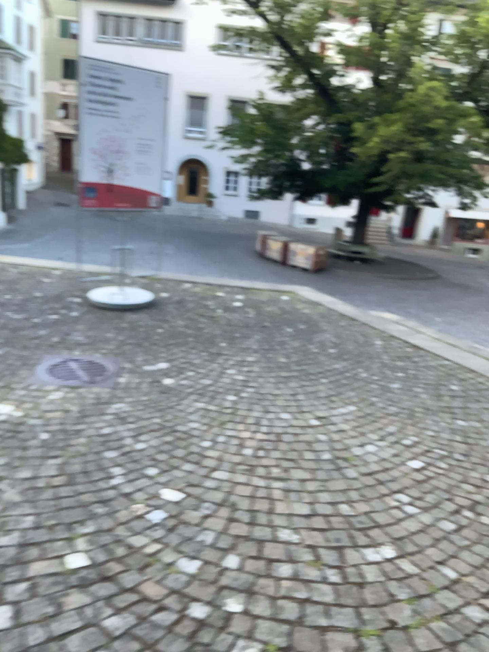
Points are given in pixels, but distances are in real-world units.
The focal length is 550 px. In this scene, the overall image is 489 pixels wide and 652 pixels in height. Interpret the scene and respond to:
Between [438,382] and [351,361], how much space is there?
0.69 meters

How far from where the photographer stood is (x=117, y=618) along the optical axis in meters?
1.68

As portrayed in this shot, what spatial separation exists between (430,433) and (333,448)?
2.29 ft

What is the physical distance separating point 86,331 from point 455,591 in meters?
3.56

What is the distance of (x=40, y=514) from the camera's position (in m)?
2.17

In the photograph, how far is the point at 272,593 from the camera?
1.85m

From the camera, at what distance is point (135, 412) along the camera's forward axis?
3.27m

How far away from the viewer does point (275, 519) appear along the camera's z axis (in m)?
2.28

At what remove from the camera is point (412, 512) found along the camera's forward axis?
7.99 feet

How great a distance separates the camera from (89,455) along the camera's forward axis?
269 centimetres

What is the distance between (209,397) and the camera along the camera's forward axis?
11.8 ft

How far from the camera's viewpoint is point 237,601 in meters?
1.79

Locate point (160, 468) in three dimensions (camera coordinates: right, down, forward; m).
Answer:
(-0.40, 0.71, 2.63)

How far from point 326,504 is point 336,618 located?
0.69m

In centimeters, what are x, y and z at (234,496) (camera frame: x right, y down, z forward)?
(-4, 78, 243)

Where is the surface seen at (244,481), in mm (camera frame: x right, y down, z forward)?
(4, 759, 2570)

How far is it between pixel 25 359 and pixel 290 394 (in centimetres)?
193

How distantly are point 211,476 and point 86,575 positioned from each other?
2.76ft
